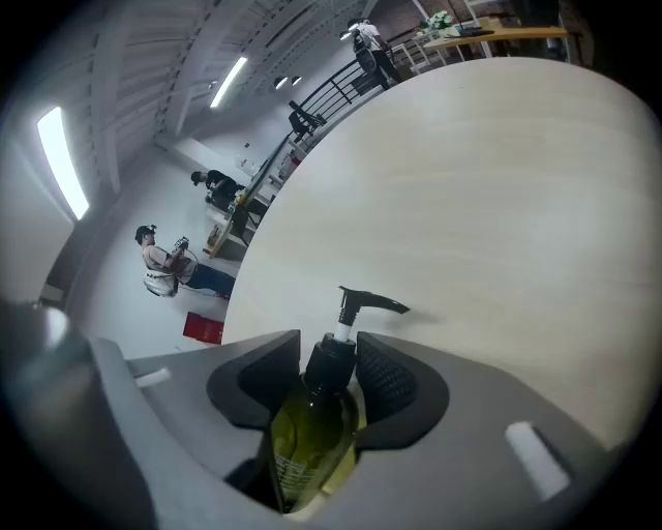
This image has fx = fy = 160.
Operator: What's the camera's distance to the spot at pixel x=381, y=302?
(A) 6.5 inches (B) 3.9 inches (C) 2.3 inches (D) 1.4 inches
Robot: B
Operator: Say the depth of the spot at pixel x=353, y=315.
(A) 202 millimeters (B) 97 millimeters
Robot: B
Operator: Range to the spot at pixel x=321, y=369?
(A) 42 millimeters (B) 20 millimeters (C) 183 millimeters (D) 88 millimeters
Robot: D
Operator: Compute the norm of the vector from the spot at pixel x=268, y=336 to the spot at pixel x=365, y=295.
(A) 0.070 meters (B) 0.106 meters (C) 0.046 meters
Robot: A
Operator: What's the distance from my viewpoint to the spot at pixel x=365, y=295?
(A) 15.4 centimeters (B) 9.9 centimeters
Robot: B
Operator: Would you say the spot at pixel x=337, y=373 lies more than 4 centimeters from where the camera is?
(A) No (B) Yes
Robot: B
